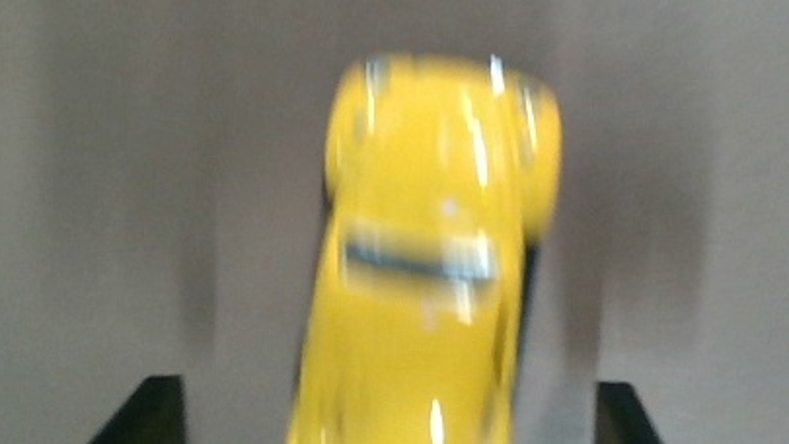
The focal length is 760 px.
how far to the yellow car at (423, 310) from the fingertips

~0.045 meters

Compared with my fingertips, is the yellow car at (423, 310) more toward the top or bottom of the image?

top

